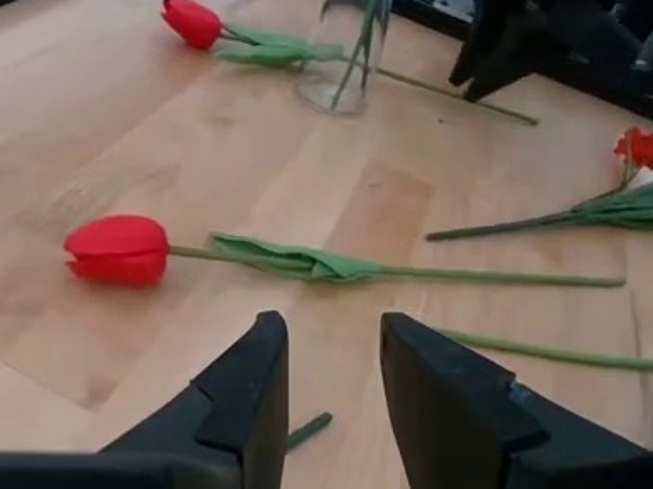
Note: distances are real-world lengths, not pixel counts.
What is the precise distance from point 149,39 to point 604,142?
418mm

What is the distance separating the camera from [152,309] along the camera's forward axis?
25.2 cm

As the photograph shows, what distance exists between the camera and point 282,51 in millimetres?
440

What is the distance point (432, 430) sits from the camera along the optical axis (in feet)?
0.26

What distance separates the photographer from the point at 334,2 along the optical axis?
384 mm

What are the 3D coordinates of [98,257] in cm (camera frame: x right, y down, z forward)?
(-10.1, 0.6, 23.5)

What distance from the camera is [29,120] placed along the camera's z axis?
319 mm

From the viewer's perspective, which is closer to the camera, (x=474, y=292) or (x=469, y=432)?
(x=469, y=432)

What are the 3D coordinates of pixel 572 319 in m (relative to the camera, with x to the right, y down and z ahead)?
(0.147, 0.045, 0.338)

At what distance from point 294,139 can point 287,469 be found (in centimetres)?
23.5

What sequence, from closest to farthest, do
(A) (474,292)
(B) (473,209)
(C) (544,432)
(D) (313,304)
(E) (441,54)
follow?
(C) (544,432) < (D) (313,304) < (A) (474,292) < (B) (473,209) < (E) (441,54)

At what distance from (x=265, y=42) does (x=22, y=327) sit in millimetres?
308

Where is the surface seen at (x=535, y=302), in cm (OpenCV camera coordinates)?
(12.5, 3.5, 33.8)

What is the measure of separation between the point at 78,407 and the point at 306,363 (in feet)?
0.33

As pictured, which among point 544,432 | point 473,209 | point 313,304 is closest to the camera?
point 544,432

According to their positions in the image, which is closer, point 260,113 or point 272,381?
point 272,381

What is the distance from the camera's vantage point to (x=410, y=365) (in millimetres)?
88

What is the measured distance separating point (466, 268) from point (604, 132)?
298 millimetres

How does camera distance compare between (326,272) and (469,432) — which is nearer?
(469,432)

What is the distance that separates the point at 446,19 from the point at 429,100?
0.542 feet

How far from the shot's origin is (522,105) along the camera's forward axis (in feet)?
1.75

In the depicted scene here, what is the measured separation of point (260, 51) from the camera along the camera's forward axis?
43.6 centimetres

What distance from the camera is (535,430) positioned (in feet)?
0.21
